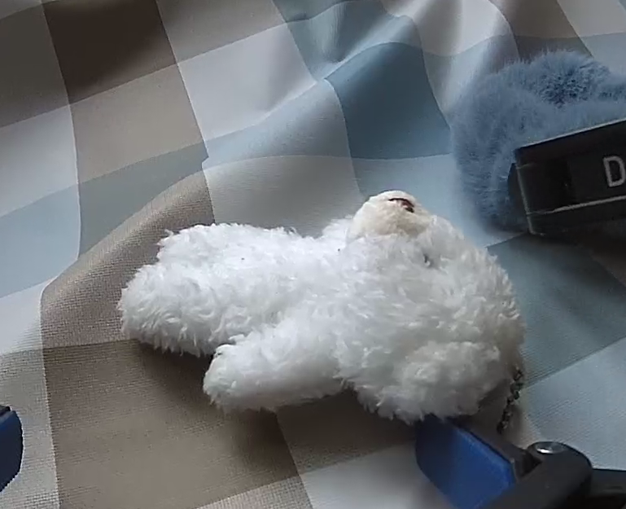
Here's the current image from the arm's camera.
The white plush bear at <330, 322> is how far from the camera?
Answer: Its depth is about 13 cm.
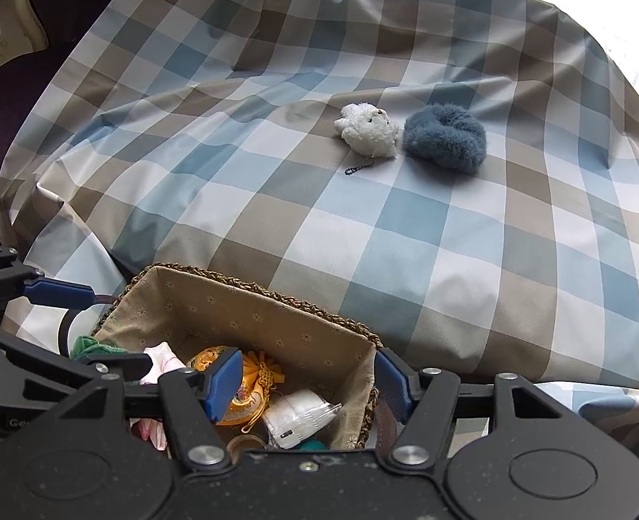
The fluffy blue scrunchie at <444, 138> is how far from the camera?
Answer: Its depth is about 33 cm.
